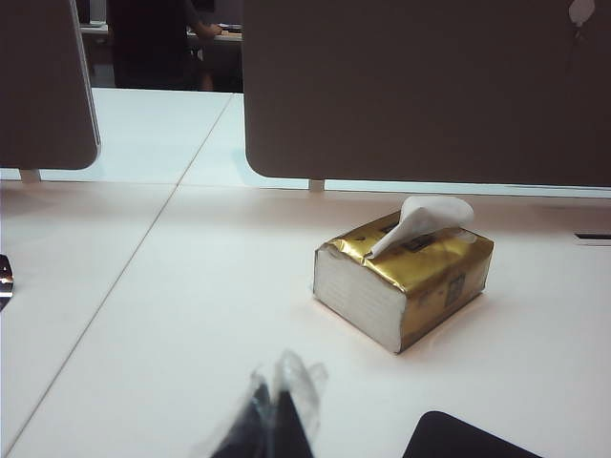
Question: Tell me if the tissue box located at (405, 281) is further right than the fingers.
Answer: yep

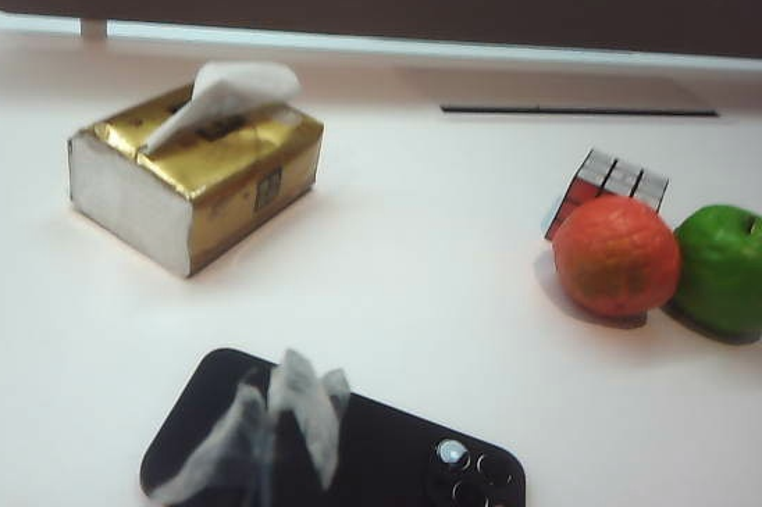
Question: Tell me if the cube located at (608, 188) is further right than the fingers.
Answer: yep

